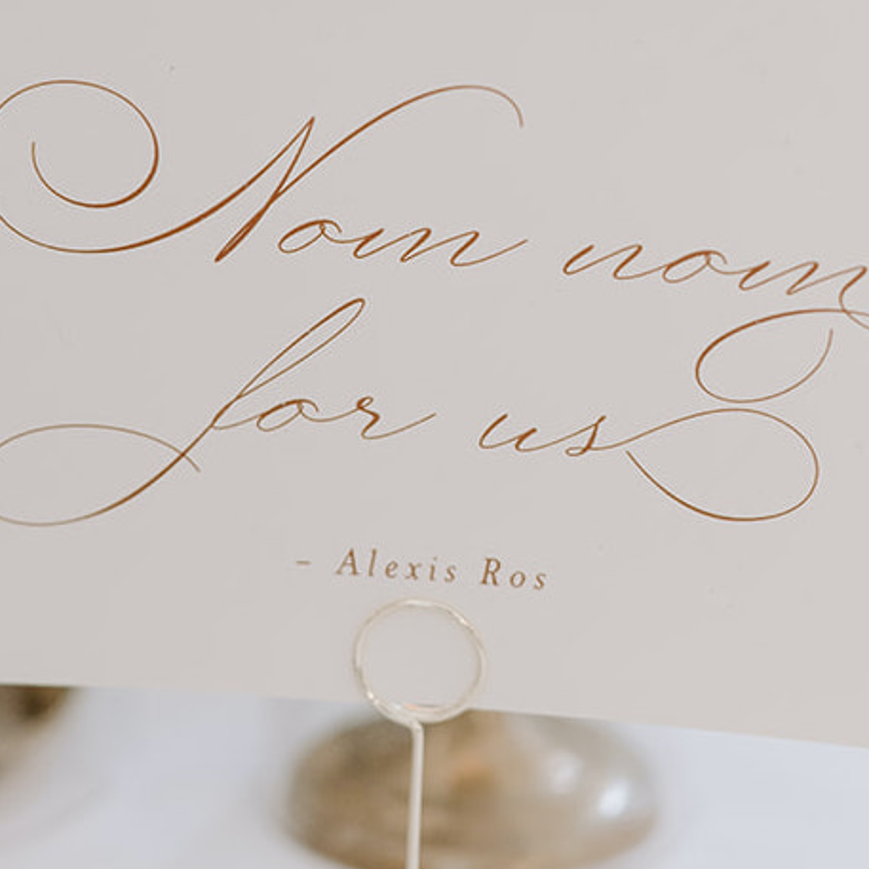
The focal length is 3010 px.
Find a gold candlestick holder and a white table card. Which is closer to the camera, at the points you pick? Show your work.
Gold candlestick holder: at (474, 799), depth: about 54.9 cm
White table card: at (447, 320), depth: about 45.5 cm
Comparison: 45.5 < 54.9
Closer to the camera: white table card
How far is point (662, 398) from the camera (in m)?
0.454
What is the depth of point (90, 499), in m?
0.467
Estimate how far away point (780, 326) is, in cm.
45.0
